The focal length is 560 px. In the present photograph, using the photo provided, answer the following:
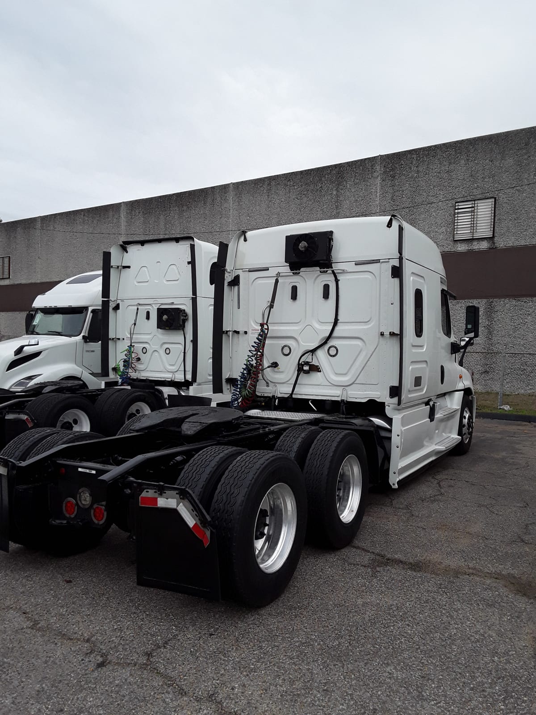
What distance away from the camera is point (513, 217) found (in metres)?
14.7

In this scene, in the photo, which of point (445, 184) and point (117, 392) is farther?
point (445, 184)

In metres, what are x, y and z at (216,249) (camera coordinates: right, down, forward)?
(-0.86, -1.82, 9.45)

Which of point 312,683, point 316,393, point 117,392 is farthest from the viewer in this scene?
point 117,392

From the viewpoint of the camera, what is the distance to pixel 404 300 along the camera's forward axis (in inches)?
223

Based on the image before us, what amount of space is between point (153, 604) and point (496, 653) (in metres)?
2.03

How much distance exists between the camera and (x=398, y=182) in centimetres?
1605

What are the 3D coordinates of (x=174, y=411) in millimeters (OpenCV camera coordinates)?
(-751, 438, 4512)

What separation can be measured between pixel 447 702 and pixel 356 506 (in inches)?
88.1

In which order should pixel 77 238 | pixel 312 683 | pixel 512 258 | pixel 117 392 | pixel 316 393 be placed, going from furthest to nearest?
pixel 77 238 → pixel 512 258 → pixel 117 392 → pixel 316 393 → pixel 312 683

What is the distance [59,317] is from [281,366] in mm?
5810

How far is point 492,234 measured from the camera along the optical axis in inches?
587

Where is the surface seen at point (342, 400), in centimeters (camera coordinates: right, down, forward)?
(78, 45, 590)

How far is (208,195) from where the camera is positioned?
63.0 feet

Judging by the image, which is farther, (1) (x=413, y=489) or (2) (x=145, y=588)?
(1) (x=413, y=489)

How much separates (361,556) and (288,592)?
91 cm

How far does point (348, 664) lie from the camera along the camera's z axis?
2.89 meters

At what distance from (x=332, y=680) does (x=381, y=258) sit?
4.04 metres

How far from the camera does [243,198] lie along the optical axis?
60.4 feet

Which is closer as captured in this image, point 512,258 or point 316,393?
point 316,393

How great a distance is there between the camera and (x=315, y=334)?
609cm

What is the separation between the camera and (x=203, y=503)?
10.9ft

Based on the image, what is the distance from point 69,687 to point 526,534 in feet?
13.2
